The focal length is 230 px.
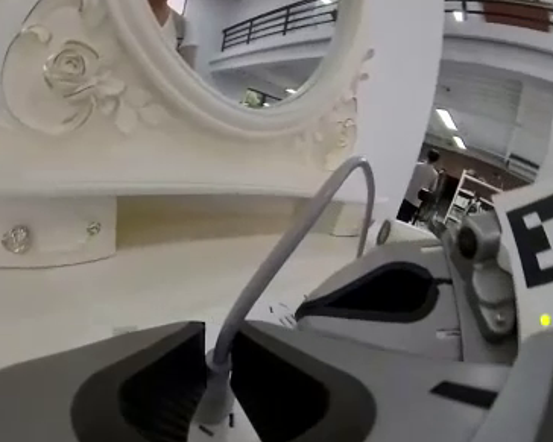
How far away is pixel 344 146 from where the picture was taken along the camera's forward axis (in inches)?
21.16

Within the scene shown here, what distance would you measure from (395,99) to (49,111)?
0.843 m

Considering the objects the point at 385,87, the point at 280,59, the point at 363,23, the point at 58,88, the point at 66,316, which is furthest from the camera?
the point at 280,59

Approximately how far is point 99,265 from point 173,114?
0.216 metres

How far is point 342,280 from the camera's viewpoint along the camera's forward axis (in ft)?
0.548

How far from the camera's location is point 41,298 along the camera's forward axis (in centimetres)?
12.0

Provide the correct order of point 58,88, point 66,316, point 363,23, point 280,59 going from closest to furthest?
point 66,316 → point 58,88 → point 363,23 → point 280,59

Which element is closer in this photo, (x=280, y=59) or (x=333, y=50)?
(x=333, y=50)

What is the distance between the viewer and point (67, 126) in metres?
0.180

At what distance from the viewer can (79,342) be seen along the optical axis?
0.113 m

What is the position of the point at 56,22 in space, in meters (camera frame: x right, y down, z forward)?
(-0.222, -0.220, 0.119)

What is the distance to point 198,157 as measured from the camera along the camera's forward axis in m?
0.320

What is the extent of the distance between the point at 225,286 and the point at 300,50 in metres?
4.582

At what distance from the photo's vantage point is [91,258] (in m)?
0.175

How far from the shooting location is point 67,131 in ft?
0.599

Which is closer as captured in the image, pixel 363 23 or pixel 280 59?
pixel 363 23

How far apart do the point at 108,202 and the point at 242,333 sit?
167 millimetres

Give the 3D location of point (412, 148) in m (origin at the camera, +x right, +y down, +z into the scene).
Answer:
(0.602, -0.301, 0.950)

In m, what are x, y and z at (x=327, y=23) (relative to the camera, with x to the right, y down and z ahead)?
(1.115, -3.465, 3.377)

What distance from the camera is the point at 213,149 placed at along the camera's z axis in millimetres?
332

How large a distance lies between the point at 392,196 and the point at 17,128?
1.154 metres

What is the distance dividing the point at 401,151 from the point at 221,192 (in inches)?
33.72

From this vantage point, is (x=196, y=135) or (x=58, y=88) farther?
(x=196, y=135)
